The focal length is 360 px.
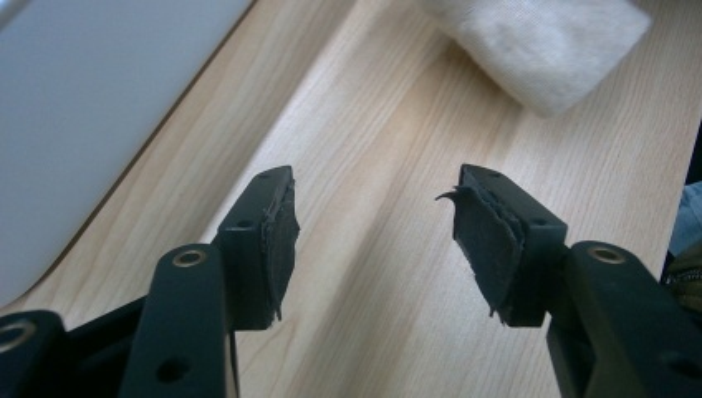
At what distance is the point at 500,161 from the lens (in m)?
0.160

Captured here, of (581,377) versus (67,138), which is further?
(67,138)

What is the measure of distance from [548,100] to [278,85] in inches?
4.57

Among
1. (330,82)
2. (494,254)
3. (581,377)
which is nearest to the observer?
(581,377)

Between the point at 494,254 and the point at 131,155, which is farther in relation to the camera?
the point at 131,155

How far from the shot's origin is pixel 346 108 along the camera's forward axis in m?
0.167

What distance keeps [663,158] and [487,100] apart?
0.271 feet

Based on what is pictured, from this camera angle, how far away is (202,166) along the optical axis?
6.21 inches

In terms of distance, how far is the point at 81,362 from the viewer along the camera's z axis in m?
0.063

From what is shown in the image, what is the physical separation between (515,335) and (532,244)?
8.3 cm

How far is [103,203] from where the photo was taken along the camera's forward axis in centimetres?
15.2

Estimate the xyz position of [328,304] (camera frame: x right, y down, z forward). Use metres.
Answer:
(-0.009, 0.041, 0.142)

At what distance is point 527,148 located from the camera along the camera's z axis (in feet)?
0.533

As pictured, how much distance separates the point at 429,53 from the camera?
177 mm

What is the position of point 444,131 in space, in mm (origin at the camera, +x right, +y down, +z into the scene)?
(43, -31, 164)

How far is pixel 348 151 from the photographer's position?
16.1 centimetres

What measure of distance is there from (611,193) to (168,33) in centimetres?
19.5

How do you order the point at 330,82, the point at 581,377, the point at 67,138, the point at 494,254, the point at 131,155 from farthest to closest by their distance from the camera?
1. the point at 330,82
2. the point at 131,155
3. the point at 67,138
4. the point at 494,254
5. the point at 581,377

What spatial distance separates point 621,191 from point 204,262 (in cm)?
17.2

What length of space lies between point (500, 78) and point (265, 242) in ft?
0.380

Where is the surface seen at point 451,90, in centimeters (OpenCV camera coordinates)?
(4.8, -5.2, 17.1)

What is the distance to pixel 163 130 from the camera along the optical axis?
0.533 feet

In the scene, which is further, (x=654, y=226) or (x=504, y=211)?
(x=654, y=226)
